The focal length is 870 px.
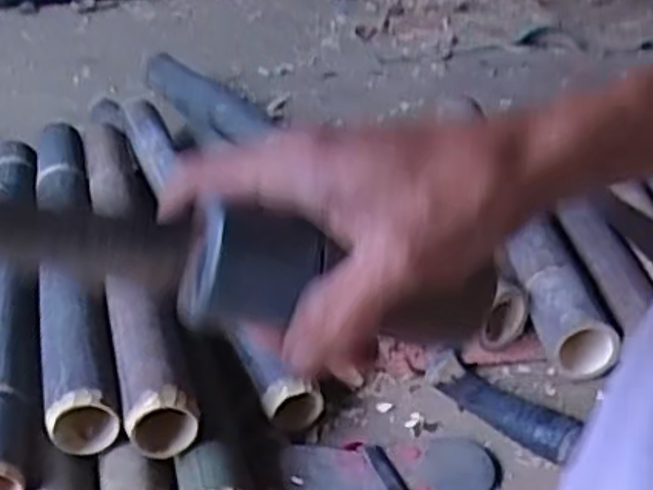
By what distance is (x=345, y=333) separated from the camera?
0.888 ft

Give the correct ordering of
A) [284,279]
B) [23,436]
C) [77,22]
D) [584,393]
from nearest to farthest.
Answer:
1. [284,279]
2. [23,436]
3. [584,393]
4. [77,22]

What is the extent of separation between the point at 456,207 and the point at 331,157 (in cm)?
4.2

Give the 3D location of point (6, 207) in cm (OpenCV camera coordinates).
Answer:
(-40.6, -4.8, 112.9)

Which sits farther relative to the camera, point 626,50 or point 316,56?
point 316,56

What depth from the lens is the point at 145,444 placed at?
730mm

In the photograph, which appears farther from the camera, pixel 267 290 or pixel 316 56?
pixel 316 56

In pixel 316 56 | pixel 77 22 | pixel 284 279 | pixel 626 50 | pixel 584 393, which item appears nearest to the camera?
pixel 284 279

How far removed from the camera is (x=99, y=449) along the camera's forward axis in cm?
76.3

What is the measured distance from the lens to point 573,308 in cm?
87.1

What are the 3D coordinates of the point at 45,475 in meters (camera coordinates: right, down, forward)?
(-0.232, 0.190, 0.731)

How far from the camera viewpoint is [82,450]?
770 millimetres

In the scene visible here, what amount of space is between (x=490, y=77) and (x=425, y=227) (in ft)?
5.255

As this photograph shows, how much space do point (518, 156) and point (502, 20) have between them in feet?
5.532

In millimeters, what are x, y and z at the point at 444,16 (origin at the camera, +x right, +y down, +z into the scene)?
(279, -542, 2058)

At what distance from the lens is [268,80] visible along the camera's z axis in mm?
1804

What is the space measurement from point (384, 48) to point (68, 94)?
2.276 ft

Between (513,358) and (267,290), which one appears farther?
(513,358)

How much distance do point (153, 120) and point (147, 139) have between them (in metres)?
0.058

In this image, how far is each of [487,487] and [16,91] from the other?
1.428 m

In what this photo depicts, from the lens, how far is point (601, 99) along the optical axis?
26.3 cm

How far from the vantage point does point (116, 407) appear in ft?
2.450

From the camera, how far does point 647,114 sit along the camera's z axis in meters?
0.271
